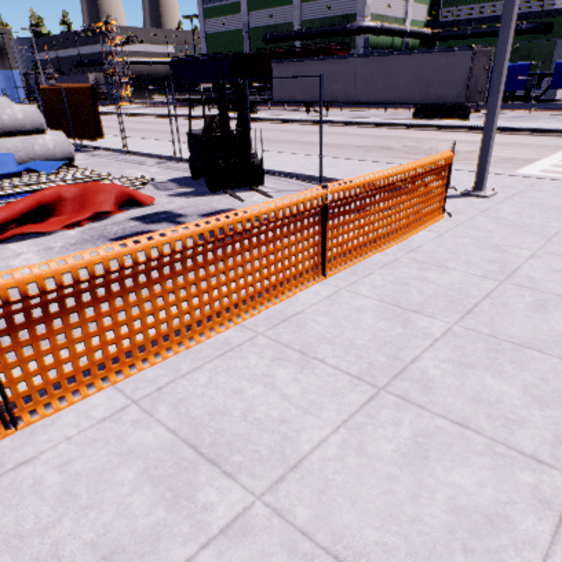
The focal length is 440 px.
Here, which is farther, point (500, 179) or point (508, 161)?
point (508, 161)

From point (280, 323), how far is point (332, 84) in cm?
2996

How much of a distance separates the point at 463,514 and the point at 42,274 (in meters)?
2.76

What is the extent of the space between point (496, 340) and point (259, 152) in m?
12.5

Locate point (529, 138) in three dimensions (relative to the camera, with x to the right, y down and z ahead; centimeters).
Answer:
(1039, -588, 1866)

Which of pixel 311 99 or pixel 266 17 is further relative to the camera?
pixel 266 17

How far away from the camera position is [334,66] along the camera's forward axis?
30.2 metres

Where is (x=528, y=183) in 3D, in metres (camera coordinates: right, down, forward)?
(5.21, -2.01, 9.34)

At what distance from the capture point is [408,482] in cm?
236

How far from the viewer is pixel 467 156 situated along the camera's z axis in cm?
1471

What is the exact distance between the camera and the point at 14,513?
2277 mm

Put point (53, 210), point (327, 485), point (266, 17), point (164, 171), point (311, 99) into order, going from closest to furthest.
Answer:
point (327, 485) → point (53, 210) → point (164, 171) → point (311, 99) → point (266, 17)

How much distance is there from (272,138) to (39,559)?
20756 millimetres

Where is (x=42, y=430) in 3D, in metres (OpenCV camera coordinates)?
(-1.57, 0.99, 2.86)

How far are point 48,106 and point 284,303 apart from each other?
61.5ft

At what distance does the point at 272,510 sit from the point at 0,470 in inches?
64.5

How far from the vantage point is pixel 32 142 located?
1297 centimetres

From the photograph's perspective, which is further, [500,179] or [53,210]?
[500,179]

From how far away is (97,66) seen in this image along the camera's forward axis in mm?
78936

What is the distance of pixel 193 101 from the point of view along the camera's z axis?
41556mm

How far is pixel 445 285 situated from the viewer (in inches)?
187

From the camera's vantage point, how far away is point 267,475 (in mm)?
2442

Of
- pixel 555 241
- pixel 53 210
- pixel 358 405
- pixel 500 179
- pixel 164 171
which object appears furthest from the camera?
pixel 164 171
